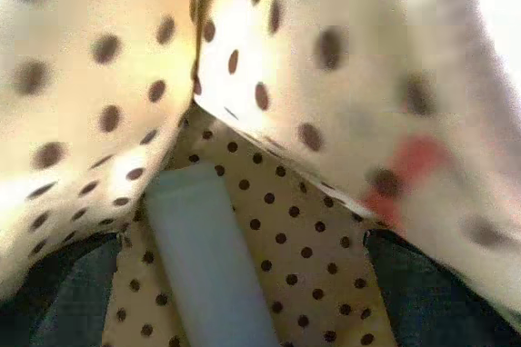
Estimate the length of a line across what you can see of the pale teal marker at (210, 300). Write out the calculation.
Actual size ≈ 2.4 cm
Endpoints: (179, 311), (259, 285)
Size in pixels = sqrt((259 - 179)^2 + (311 - 285)^2) = 84 px
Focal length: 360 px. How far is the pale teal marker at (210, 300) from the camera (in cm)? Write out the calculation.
Distance from the camera = focal length * actual size / size in pixels = 360 * 2.4 / 84 = 10.3 cm
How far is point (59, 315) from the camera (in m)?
0.066
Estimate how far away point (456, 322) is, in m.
0.067
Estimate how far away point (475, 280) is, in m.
0.065
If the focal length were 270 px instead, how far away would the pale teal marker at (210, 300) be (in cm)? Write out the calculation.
Distance from the camera = focal length * actual size / size in pixels = 270 * 2.4 / 84 = 7.7 cm
